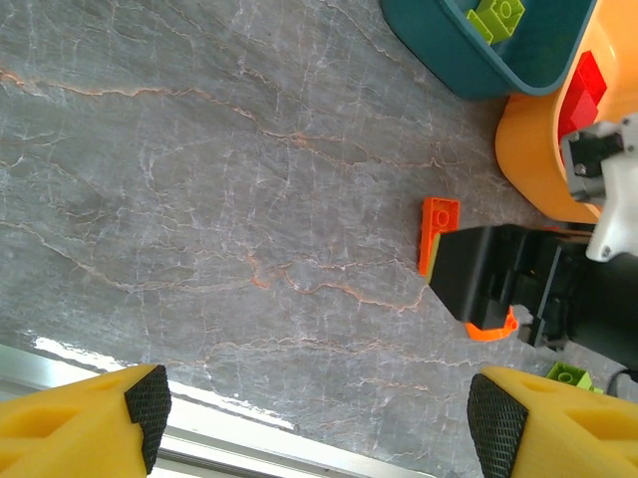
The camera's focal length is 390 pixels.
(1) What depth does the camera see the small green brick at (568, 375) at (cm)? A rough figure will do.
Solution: approximately 41 centimeters
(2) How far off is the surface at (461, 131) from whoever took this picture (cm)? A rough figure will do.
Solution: approximately 34 centimeters
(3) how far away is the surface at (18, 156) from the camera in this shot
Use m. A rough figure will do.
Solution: approximately 0.20 meters
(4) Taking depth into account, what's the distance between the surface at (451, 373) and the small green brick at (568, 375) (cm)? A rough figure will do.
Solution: approximately 16 centimeters
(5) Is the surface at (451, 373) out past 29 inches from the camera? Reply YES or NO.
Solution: NO
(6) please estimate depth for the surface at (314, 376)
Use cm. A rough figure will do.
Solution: approximately 29 centimeters
